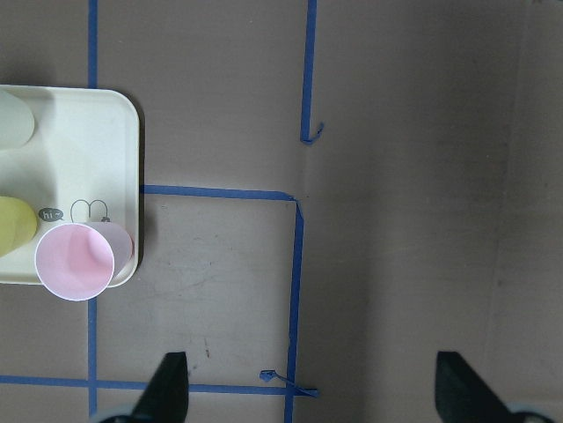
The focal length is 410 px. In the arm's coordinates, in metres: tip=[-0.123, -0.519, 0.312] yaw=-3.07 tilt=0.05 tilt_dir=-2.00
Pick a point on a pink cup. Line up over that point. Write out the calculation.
Pink cup: pixel (77, 260)
Where the gripper would land: (289, 244)
Gap right in the picture ≈ -0.234 m
Gap up in the picture ≈ -0.008 m
Picture right, in the arm's axes = (cos(yaw), sin(yaw)) = (cos(-3.07), sin(-3.07)) = (-0.997, -0.072)
Picture up, in the arm's axes = (-sin(yaw), cos(yaw)) = (0.072, -0.997)
Move = gap right × picture right + gap up × picture up = -0.234 × (-0.997, -0.072) + (-0.008) × (0.072, -0.997) = (0.233, 0.025) m
New position = tip + move = (-0.123, -0.519) + (0.233, 0.025) = (0.110, -0.494) m
Length of the move = √(0.233² + 0.025²) = 0.234 m
Lined up to begin with (within 0.02 m)? 0.234 ≥ 0.02, so no
